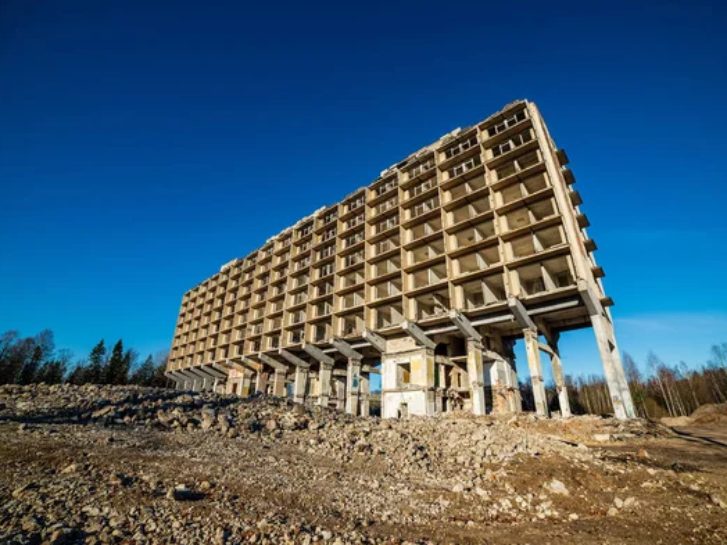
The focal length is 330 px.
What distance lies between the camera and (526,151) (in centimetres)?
2305

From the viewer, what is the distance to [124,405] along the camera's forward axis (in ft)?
36.3

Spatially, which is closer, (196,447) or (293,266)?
(196,447)

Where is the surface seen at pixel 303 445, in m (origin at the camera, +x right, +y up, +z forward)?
(-1.75, -5.11, 9.87)

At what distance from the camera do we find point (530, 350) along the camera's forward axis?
20.6 m

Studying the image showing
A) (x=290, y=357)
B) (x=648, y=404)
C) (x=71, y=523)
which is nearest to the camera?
(x=71, y=523)

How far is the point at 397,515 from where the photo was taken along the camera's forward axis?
5554 mm

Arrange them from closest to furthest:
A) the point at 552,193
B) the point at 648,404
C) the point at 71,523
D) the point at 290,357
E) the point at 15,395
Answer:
1. the point at 71,523
2. the point at 15,395
3. the point at 552,193
4. the point at 290,357
5. the point at 648,404

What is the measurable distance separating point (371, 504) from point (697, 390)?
70018 mm

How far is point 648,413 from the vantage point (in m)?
49.3

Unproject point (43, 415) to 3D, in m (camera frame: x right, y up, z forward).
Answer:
(-9.21, -4.12, 9.91)

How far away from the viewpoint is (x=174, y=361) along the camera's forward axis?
182 ft

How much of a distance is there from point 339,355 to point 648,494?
93.5ft

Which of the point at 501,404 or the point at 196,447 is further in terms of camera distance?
the point at 501,404

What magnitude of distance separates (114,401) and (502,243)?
21.4 m

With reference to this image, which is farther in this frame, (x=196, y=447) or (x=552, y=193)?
(x=552, y=193)

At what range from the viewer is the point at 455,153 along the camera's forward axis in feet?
92.1

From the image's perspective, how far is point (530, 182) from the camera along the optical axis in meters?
22.7

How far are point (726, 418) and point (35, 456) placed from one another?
45.0 meters

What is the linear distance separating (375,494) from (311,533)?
7.62ft

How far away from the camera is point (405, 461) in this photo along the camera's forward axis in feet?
29.0

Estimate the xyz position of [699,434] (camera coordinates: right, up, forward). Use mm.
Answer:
(19238, -9247, 18356)

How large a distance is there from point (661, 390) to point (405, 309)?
184 feet
